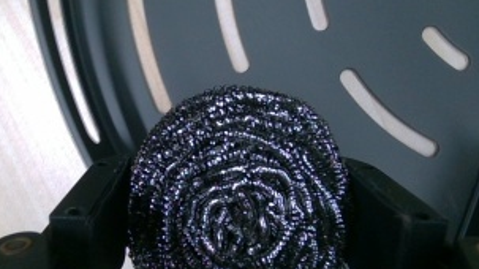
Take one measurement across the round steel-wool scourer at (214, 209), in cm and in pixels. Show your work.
True size ≈ 4.4 cm
Opposite edges: (130, 209), (342, 209)
Size in pixels = 342 − 130 = 212 px
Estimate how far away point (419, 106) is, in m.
0.157
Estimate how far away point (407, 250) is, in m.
0.064
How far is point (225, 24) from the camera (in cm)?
15.8
